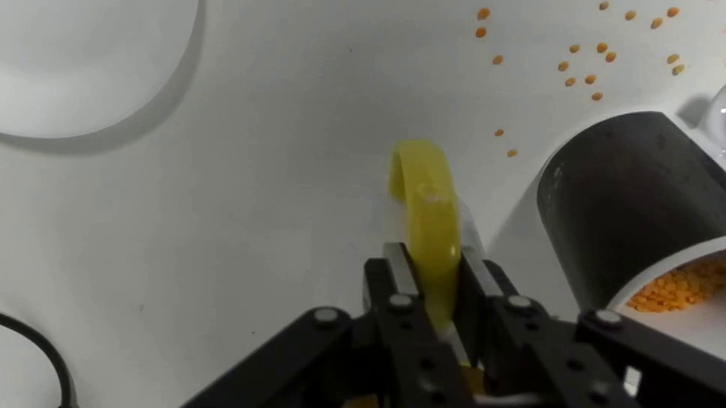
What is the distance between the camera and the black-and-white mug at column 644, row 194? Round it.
9 in.
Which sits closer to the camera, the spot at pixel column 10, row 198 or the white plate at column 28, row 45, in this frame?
The white plate at column 28, row 45.
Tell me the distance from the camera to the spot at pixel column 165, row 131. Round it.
11 in.
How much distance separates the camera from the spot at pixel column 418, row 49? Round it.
10 in.
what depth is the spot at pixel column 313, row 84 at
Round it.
10 in.
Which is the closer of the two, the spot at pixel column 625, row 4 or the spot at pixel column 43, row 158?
The spot at pixel column 625, row 4.
